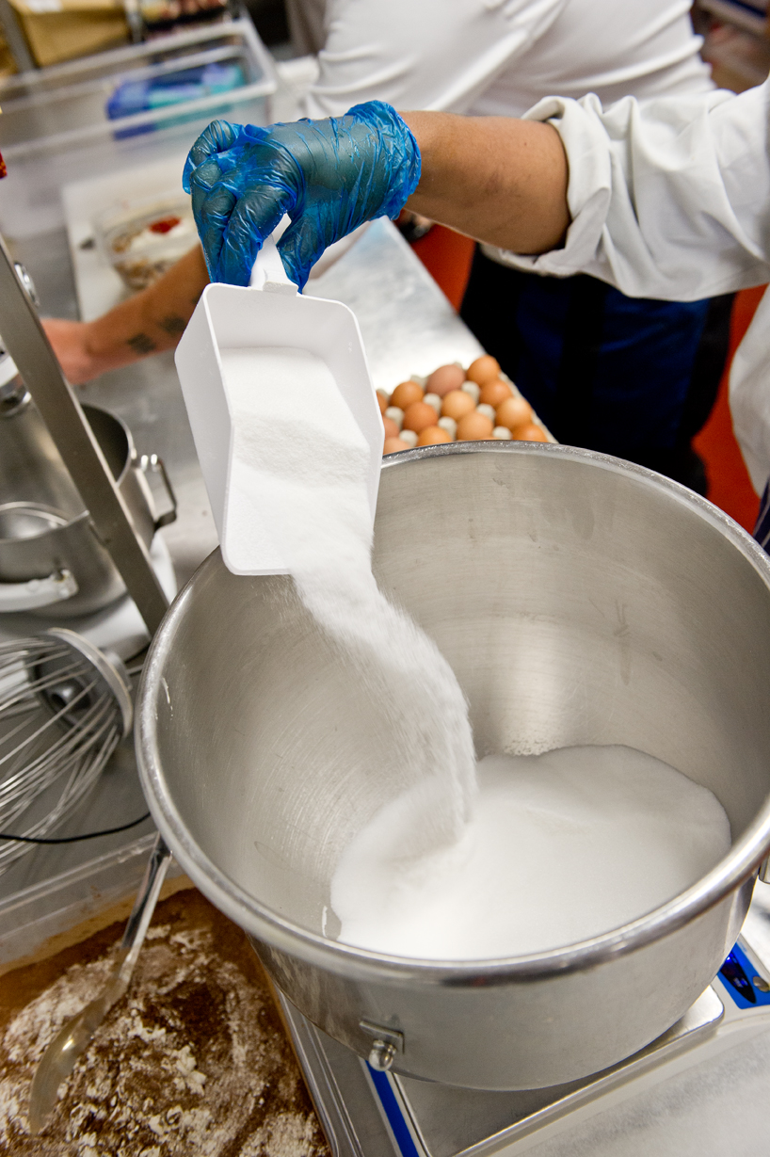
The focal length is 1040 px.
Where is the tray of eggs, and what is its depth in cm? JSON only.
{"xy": [457, 408], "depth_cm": 127.1}
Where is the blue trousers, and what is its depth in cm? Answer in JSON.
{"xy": [606, 362], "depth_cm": 151.4}
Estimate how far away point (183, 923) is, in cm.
91.0
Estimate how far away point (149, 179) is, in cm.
177.0
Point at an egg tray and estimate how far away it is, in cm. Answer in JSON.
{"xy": [451, 424], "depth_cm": 127.7}
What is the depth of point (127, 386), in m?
1.388
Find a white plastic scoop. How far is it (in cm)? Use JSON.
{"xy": [262, 385], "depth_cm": 77.4}
